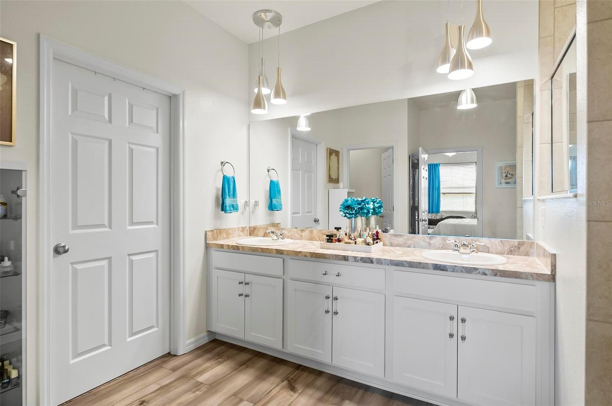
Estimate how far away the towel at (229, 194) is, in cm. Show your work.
Edges: (230, 175), (229, 213)
True size ≈ 34.1 cm
Apparent size = √((230 − 229)² + (213 − 175)²) = 38 px
Focal length ≈ 310 px
Distance from the camera = focal length × true size / apparent size = 310 × 34.1 / 38 = 278.2 cm
